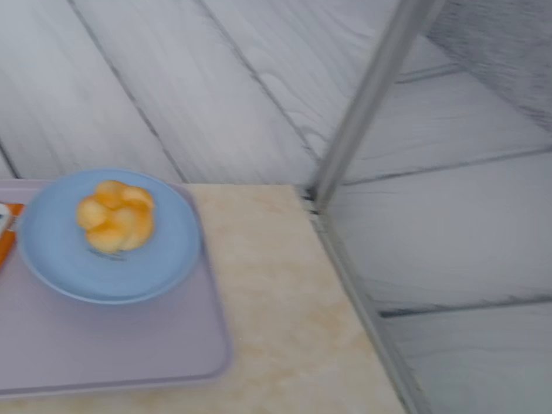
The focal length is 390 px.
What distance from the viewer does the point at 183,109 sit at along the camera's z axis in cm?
49.1

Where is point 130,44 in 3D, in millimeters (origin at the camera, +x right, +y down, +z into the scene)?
(-164, -169, 434)

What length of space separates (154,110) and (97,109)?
7.0 cm

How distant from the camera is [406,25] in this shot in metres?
0.511

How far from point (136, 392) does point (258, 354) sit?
4.87 inches

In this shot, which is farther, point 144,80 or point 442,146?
point 442,146

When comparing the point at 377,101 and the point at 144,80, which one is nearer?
the point at 144,80

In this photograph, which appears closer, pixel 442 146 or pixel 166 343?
pixel 166 343

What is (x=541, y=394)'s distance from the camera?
402 millimetres

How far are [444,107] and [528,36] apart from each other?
8.5cm

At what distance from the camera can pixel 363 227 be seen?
565mm

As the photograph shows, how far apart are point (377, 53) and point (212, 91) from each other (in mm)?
191

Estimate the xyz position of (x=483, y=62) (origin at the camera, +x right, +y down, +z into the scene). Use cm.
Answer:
(19.6, -13.2, 49.5)

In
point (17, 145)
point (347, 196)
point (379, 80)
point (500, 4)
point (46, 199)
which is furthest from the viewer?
point (347, 196)

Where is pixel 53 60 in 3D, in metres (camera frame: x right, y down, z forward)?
(-0.247, -0.155, 0.409)

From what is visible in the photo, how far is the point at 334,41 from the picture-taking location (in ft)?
1.702

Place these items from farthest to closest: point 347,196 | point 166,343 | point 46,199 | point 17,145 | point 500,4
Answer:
point 347,196
point 500,4
point 17,145
point 46,199
point 166,343

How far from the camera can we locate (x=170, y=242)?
0.420m

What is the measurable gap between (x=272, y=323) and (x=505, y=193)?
0.815 ft

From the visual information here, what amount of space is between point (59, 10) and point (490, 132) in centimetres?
45.4

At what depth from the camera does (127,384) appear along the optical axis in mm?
307

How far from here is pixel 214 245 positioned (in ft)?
1.511

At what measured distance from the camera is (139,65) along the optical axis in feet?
1.469
